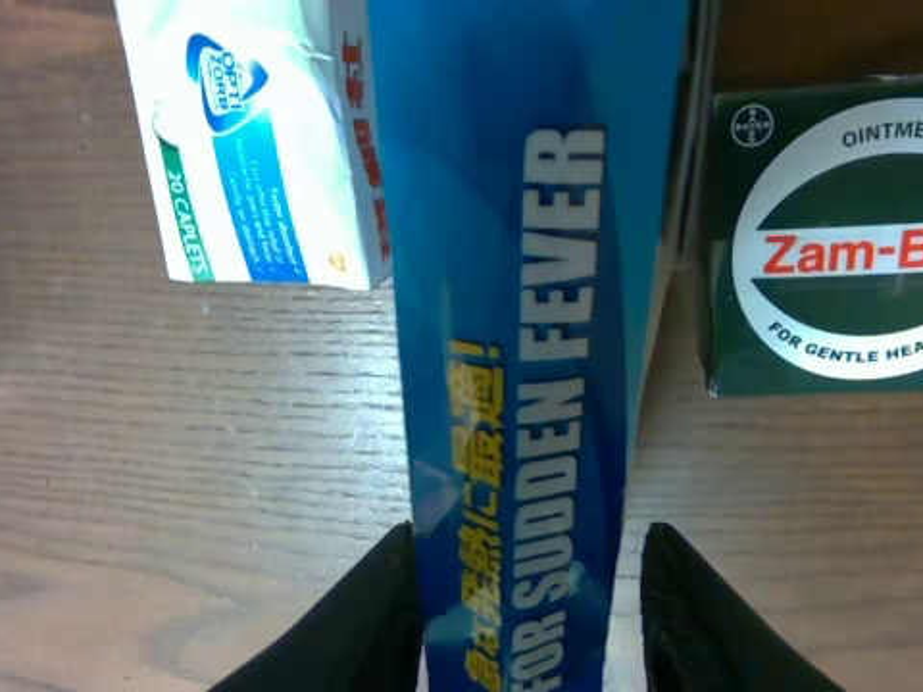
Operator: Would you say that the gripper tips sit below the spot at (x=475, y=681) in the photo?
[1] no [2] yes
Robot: 1
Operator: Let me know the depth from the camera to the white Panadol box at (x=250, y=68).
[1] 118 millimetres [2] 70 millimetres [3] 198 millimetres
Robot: 1
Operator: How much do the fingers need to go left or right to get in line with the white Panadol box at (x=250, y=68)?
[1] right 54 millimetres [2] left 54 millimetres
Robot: 2
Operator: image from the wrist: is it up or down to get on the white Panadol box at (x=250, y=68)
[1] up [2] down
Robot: 1
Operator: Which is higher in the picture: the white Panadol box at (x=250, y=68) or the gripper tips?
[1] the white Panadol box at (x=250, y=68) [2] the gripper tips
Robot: 1
